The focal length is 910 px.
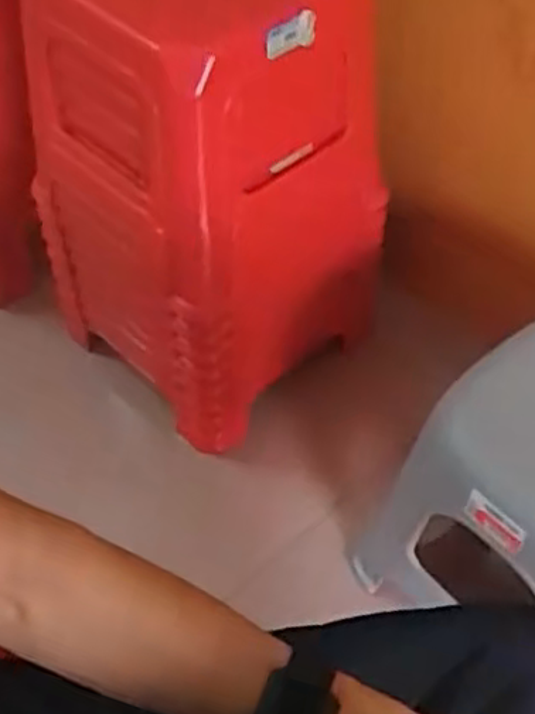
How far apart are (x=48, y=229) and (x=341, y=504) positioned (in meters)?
0.46

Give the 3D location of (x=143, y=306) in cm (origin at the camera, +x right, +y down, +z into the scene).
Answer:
(-13.0, -5.3, 96.4)

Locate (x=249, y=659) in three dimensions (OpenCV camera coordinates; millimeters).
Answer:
(-9, 145, 425)

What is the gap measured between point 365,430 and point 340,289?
0.18 m

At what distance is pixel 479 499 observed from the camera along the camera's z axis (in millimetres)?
757

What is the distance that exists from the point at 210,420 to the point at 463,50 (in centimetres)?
57.8

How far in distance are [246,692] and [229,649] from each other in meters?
0.02

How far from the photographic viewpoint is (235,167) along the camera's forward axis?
2.848ft

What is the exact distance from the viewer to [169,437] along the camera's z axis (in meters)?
1.11

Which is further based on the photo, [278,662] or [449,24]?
[449,24]

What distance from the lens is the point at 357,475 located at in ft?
3.49

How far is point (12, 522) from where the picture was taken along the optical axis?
0.41 metres

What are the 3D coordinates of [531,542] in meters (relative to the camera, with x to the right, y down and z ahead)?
(0.219, 0.154, 0.735)

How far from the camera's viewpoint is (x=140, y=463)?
109.8cm

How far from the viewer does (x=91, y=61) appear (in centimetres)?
84.5

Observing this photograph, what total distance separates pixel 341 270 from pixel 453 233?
20.8 centimetres

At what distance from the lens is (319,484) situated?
1.07m

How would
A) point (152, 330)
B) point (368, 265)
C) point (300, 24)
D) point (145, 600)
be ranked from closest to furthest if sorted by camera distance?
point (145, 600), point (300, 24), point (152, 330), point (368, 265)

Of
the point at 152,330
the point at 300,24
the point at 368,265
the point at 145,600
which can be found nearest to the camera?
the point at 145,600

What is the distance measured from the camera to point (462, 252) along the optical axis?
48.06 inches

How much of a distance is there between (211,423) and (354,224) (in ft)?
0.94

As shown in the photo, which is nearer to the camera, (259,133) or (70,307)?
(259,133)

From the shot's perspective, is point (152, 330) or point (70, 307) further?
point (70, 307)
